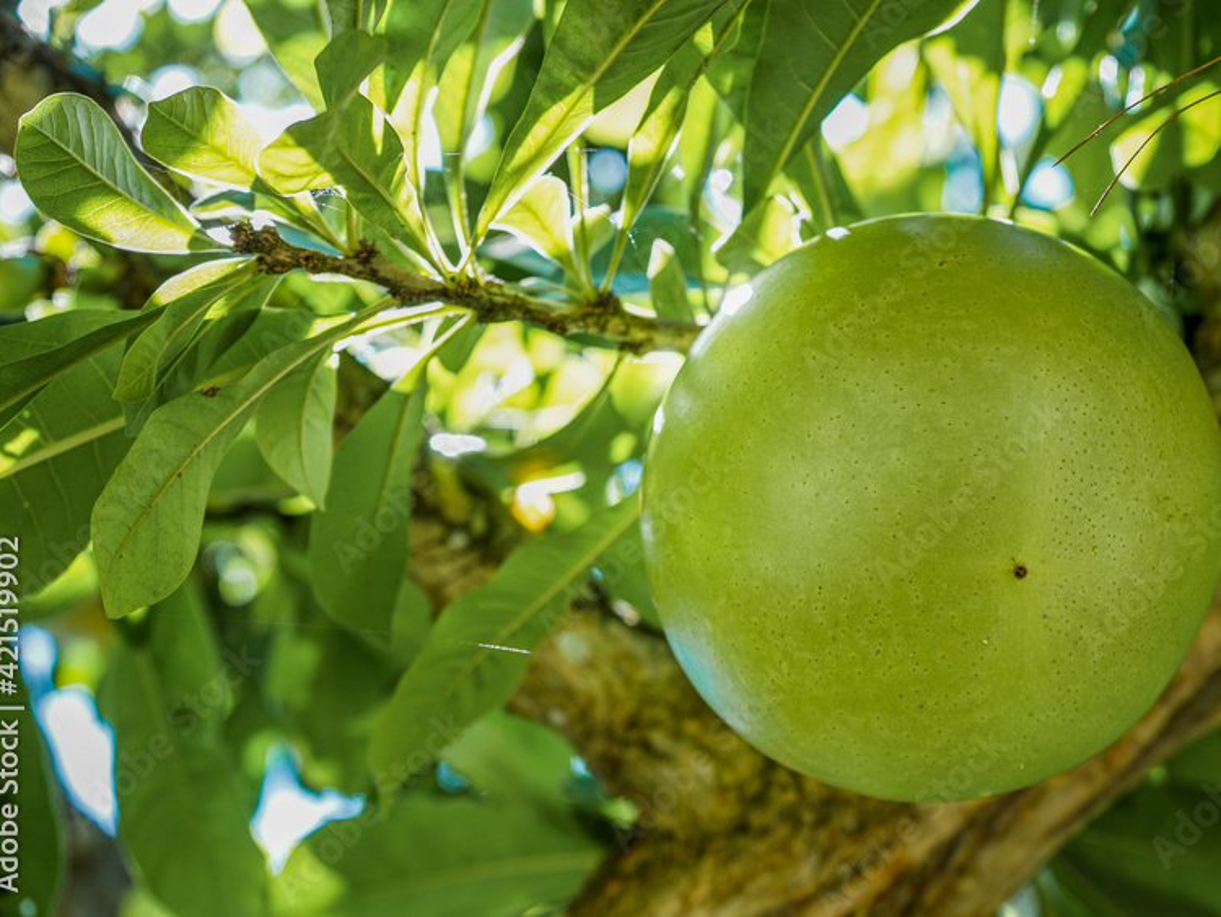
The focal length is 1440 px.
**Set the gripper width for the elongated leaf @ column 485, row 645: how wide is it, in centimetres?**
around 3.6 cm

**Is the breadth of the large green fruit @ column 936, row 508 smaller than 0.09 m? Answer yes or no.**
no

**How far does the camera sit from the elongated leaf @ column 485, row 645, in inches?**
around 20.1 in

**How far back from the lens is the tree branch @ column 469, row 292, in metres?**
around 0.462 m

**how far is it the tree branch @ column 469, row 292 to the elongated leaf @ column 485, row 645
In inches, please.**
around 5.1 in

